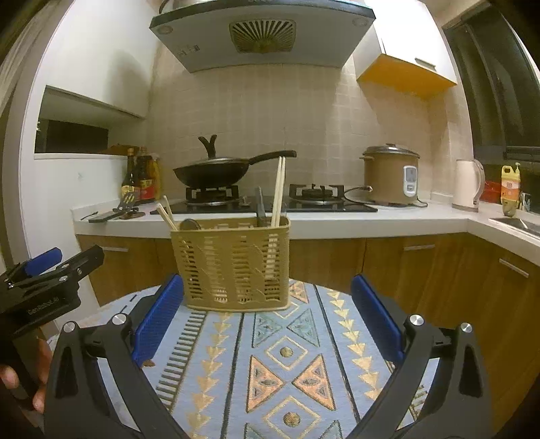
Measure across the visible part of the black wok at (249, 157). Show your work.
Actual size: about 35.8 cm
Opposite edges: (189, 164), (296, 153)
Apparent size = sqrt((296 - 189)^2 + (164 - 153)^2) = 108 px
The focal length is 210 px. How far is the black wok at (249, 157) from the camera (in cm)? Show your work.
Depth = focal length * actual size / apparent size = 210 * 35.8 / 108 = 69.6 cm
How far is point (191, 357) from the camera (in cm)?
21.8
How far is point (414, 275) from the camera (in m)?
0.55
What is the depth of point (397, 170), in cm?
69.4
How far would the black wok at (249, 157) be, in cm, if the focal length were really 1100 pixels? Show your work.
Depth = focal length * actual size / apparent size = 1100 * 35.8 / 108 = 364.6 cm
